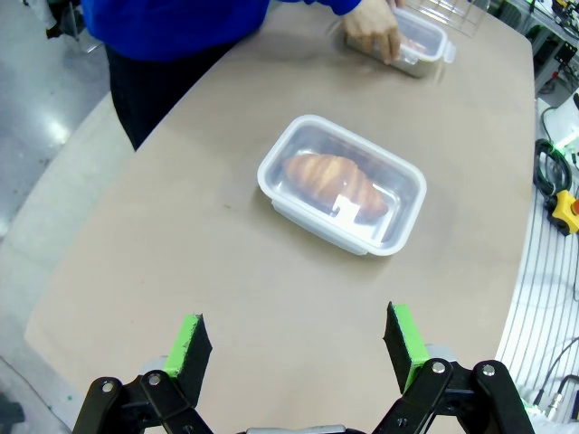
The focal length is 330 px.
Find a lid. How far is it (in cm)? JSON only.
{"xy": [340, 185], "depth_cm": 40.3}
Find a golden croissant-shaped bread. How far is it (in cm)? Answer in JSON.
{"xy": [324, 176], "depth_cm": 40.6}
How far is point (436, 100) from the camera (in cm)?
52.4
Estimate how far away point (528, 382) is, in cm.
48.2
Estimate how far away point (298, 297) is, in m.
0.39
